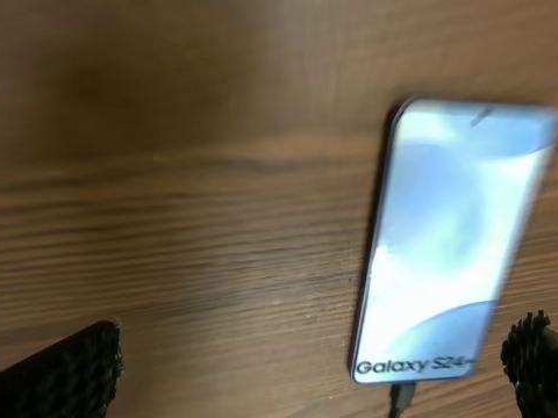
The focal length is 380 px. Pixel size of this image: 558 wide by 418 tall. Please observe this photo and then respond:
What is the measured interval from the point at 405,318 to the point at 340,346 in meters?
0.04

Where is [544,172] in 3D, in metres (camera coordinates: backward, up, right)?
(-0.179, 0.018, 0.133)

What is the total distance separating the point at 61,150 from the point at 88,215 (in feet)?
0.10

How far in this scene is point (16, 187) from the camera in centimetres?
16.0

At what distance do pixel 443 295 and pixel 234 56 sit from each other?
0.507 ft

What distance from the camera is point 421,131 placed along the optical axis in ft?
0.52

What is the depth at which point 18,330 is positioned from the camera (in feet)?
0.61

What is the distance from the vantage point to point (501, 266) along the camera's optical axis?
190 mm

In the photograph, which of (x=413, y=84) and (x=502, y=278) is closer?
(x=413, y=84)

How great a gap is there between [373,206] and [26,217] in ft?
0.50

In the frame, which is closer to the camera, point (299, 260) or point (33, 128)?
point (33, 128)

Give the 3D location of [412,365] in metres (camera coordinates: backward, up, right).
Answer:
(-0.210, -0.089, 0.076)

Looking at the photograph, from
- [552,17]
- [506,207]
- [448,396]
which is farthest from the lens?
[448,396]

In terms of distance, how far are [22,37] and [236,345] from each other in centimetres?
16.3

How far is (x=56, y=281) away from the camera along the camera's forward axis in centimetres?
17.8

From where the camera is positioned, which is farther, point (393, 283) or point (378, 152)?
point (393, 283)

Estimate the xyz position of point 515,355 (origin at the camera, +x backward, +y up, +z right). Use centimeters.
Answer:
(-9.2, -3.7, 6.0)

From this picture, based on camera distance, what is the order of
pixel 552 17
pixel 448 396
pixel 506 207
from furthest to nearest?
pixel 448 396 > pixel 506 207 > pixel 552 17

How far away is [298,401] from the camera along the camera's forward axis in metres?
0.22

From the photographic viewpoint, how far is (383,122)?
0.16 meters

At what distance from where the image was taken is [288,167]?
16.6cm

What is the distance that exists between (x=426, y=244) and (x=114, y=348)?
0.465 feet

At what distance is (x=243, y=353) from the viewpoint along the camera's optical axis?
20.5cm
